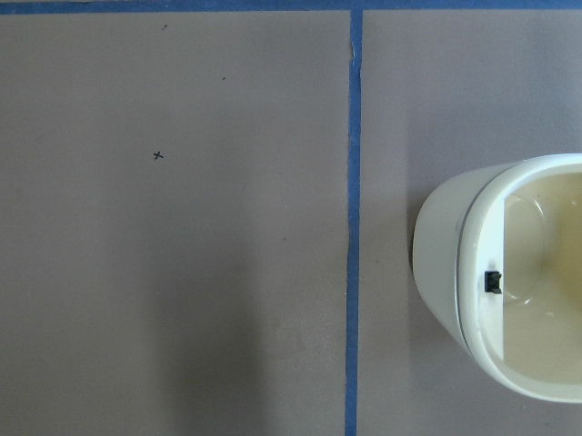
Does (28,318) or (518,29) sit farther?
(28,318)

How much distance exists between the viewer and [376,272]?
357mm

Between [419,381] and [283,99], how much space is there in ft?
0.88

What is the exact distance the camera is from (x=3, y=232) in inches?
14.28

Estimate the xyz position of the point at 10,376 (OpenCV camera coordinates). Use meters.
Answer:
(-0.249, 0.142, 0.370)

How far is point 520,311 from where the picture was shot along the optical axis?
13.72 inches

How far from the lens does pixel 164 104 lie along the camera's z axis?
1.157 feet

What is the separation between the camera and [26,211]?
0.36m

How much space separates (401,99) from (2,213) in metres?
0.35

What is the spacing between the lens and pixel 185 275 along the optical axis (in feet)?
1.18

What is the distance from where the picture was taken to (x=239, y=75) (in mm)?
350

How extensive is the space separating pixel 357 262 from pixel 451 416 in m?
0.16

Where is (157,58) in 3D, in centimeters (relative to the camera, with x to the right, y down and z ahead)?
(-11.2, -13.2, 35.1)

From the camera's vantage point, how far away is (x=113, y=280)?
36.2 centimetres

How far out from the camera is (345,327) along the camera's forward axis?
1.180 feet

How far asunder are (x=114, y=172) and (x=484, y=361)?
309 millimetres

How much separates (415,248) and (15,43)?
37.5 cm

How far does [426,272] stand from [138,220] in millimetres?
237

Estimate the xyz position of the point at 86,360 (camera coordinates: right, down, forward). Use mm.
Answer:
(-179, 126, 367)
